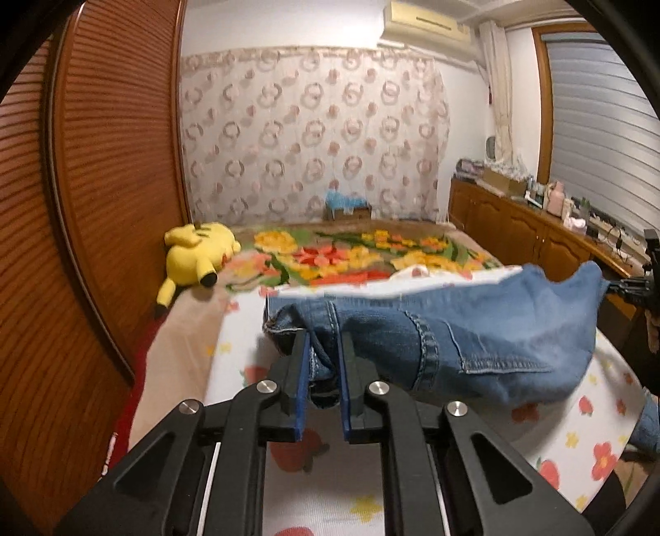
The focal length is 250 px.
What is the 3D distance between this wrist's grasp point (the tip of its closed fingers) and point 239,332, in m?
0.217

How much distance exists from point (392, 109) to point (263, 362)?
213.9 centimetres

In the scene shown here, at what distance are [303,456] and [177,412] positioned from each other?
16.9 cm

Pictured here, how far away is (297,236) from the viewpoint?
126.0 centimetres

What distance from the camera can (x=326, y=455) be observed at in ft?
0.596

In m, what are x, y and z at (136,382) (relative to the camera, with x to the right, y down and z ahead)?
(-0.450, 0.254, 0.458)

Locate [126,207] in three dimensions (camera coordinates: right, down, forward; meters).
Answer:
(-0.588, -0.206, 0.578)

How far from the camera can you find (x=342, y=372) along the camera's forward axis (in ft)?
0.286

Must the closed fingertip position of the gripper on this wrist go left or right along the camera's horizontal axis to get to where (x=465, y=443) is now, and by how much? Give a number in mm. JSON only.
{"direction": "right", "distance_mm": 37}

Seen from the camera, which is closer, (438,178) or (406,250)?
(406,250)

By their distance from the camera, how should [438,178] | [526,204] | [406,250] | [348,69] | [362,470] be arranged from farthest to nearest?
[438,178] > [348,69] > [526,204] > [406,250] > [362,470]

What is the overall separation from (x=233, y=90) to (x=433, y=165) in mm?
1768

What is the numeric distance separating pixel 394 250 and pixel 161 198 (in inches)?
40.80

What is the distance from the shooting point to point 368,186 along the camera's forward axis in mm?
2017

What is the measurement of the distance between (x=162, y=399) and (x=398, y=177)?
2.152 meters

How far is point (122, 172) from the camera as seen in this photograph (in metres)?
0.539

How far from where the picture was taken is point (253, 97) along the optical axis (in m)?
1.553

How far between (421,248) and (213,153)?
5.469ft

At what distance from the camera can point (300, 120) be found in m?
1.701

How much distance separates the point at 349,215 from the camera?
1.853 metres

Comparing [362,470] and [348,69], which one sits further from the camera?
[348,69]

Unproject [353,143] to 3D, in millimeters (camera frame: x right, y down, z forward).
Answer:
(241, -1063, 1841)

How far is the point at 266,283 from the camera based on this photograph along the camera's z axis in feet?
2.808

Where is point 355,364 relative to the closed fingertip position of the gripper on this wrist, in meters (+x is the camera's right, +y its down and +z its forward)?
(0.012, -0.002, -0.040)

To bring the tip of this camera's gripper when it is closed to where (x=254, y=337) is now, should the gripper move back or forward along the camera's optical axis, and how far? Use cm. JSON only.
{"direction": "forward", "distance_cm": 18.0}

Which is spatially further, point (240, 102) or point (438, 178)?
point (438, 178)

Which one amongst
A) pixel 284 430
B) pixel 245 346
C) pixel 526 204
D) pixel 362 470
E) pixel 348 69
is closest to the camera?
pixel 284 430
